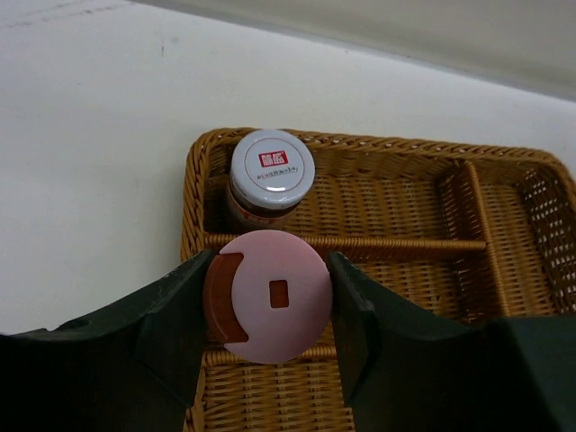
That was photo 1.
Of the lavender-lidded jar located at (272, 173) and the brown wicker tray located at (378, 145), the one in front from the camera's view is the lavender-lidded jar.
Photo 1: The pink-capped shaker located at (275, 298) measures 5 cm across.
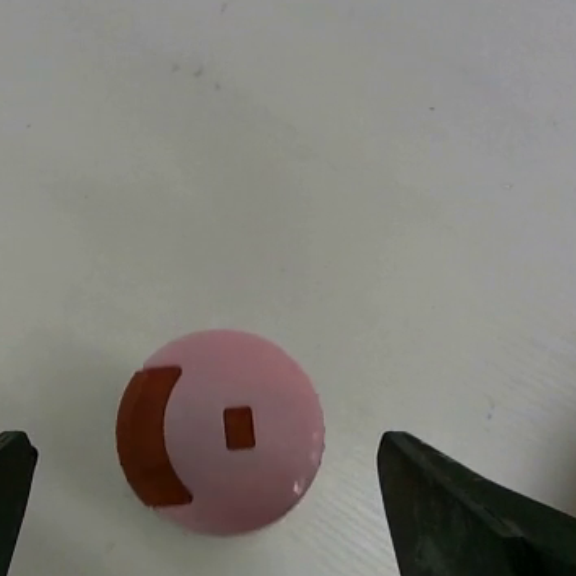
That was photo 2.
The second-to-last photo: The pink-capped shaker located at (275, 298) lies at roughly 12 cm from the camera.
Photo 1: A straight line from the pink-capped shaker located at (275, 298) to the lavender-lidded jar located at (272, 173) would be 14 cm long.
